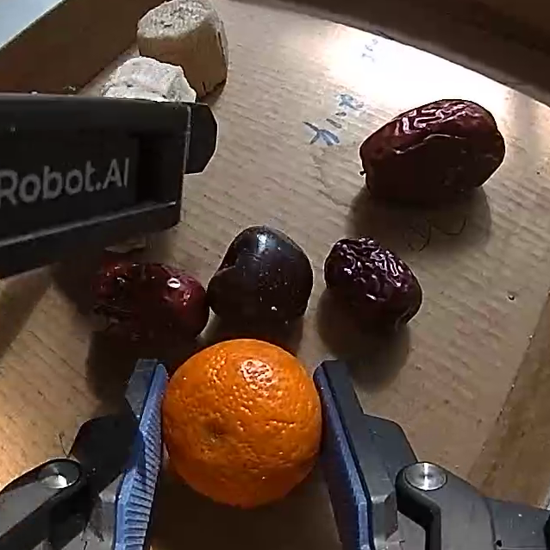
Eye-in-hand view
- Looking from the camera, where would a wedge on the smaller date @ (x=373, y=278) stop it from drifting sideways into the smooth dark plum-like fruit @ (x=261, y=278), left or right?
- left
- In a horizontally flipped copy of this photo, which side of the big wrinkled date @ (x=430, y=149) would the smooth dark plum-like fruit @ (x=261, y=278) be on: right or left?
- right
- Which image half, right or left, should the arm drop a lid in so it shares a side with the smaller date @ (x=373, y=278)?
- right
- Does a band rising from the image's bottom edge touch the big wrinkled date @ (x=430, y=149) before it touches the smaller date @ (x=373, y=278)?
- no
- Would a coin placed midway between the big wrinkled date @ (x=430, y=149) and the orange @ (x=244, y=422) be on the left of the orange @ (x=244, y=422) in the photo?
- no
